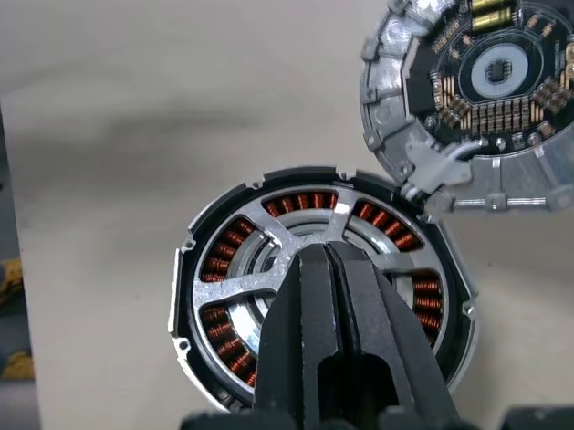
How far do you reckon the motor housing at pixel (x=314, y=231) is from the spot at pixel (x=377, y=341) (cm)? 5.7 centimetres
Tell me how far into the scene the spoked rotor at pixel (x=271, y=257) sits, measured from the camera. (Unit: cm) 11.0 centimetres
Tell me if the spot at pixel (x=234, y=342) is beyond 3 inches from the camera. yes
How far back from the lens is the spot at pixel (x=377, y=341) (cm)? 6.2 centimetres
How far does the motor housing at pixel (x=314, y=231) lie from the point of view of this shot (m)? 0.117 metres
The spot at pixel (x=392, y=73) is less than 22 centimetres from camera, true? yes
